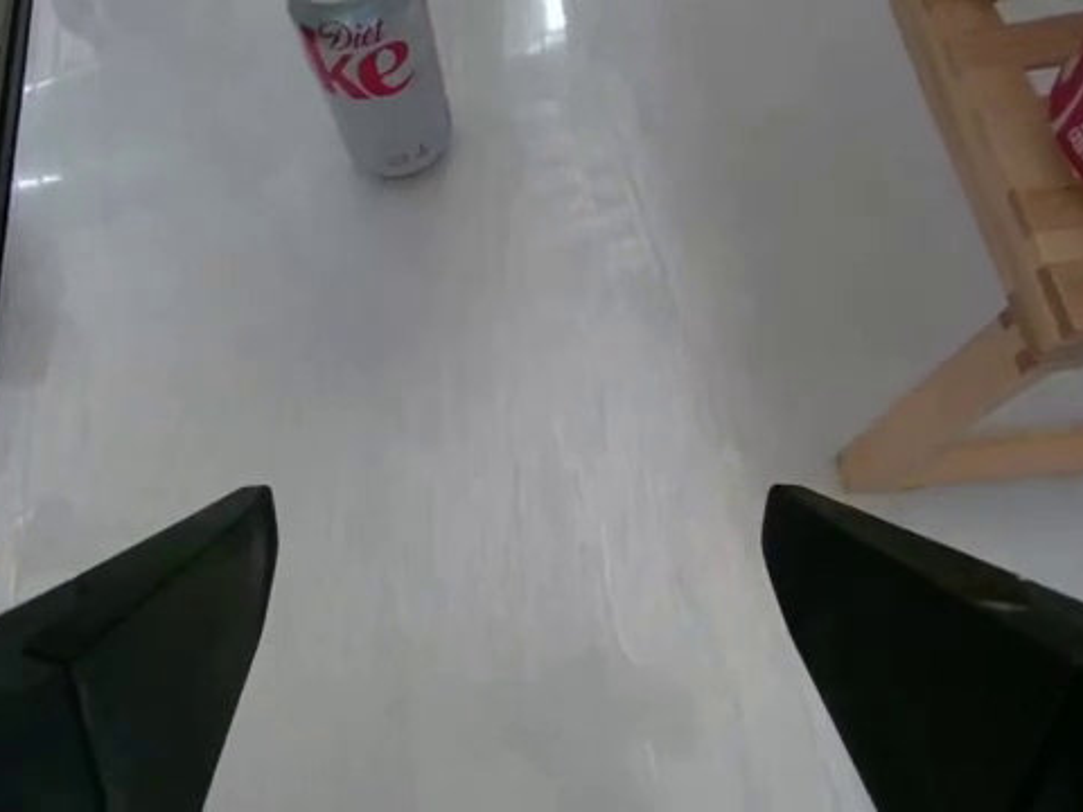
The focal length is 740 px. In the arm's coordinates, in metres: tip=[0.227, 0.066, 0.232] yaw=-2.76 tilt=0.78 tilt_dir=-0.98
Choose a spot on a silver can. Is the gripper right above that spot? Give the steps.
Silver can: at (377, 80)
Going straight down, the gripper lands at: (585, 658)
Offset right in the picture ≈ -0.082 m
Offset up in the picture ≈ 0.266 m
Picture right, in the arm's axes = (cos(yaw), sin(yaw)) = (cos(-2.76), sin(-2.76)) = (-0.928, -0.372)
Picture up, in the arm's axes = (-sin(yaw), cos(yaw)) = (0.372, -0.928)
Move = offset right * picture right + offset up * picture up = -0.082 * (-0.928, -0.372) + 0.266 * (0.372, -0.928) = (0.175, -0.216) m
New position = tip + move = (0.227, 0.066) + (0.175, -0.216) = (0.402, -0.150) m
Length of the move = sqrt(0.175^2 + (-0.216)^2) = 0.278 m
Lined up (within 0.02 m)? 0.278 >= 0.02, so no
